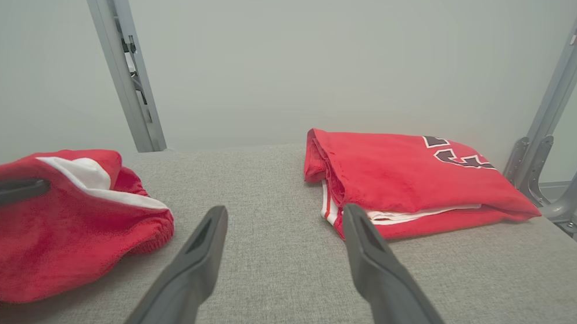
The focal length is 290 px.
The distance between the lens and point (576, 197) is 27 inches.
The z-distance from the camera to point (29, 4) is 21 inches.
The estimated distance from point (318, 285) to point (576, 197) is 33 inches.
